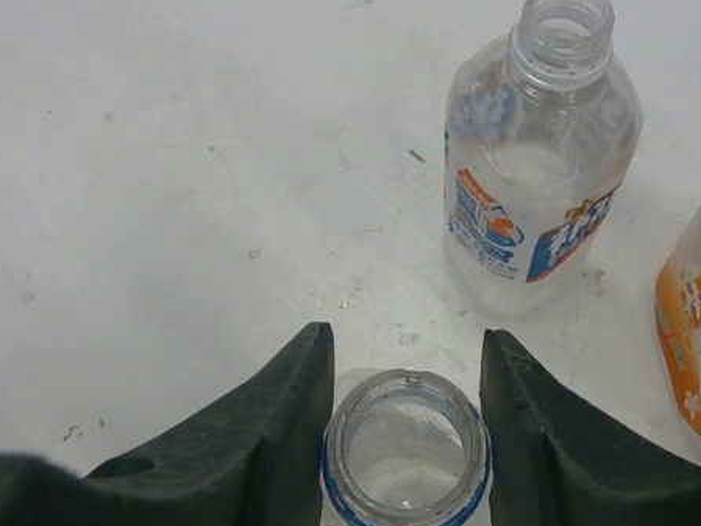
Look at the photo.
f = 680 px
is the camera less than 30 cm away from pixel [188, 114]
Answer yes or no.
No.

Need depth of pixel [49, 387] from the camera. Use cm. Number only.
37.2

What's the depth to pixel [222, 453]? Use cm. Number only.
8.3

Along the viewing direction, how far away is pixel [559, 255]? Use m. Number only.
0.277

